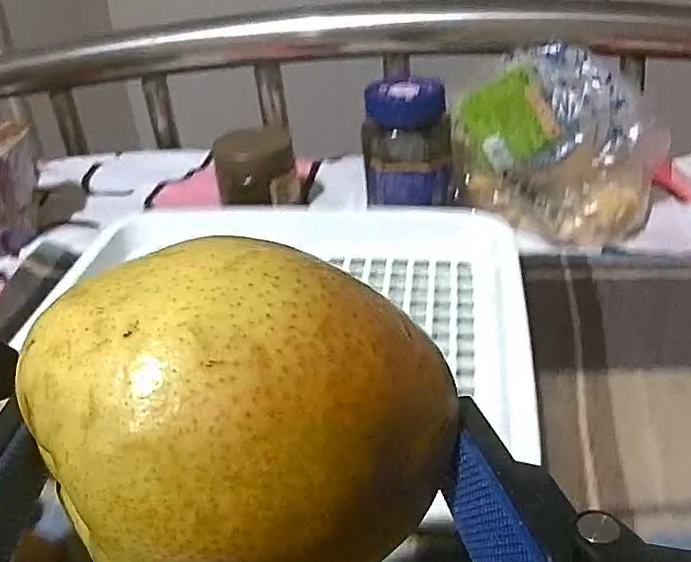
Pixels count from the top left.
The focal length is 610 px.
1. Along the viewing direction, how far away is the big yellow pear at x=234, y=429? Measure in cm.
Roughly 7 cm.
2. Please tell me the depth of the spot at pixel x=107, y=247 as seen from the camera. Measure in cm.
Roughly 45 cm.
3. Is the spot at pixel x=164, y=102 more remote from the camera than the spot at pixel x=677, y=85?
Nope.
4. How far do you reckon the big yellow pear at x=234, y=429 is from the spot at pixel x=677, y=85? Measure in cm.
Roughly 180 cm.
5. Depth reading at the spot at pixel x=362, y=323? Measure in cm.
Roughly 9 cm.
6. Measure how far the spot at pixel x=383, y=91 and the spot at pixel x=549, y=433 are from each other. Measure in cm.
Roughly 27 cm.
